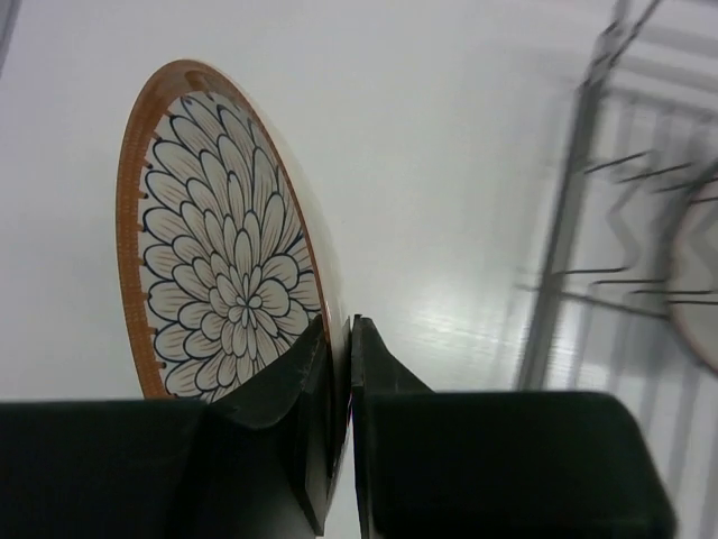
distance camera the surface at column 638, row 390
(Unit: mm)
about 356 mm

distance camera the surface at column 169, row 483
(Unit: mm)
about 31 mm

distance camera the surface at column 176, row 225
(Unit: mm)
about 210 mm

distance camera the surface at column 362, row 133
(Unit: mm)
about 375 mm

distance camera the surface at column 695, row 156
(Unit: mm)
about 374 mm

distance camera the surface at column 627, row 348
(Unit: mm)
about 359 mm

